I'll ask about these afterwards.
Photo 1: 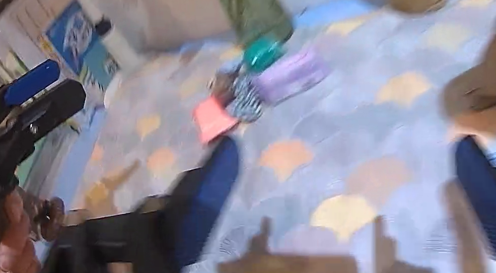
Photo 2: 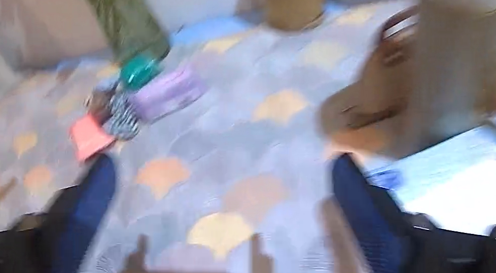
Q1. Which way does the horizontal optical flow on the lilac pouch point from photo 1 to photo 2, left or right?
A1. left

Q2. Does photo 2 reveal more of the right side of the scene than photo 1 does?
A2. yes

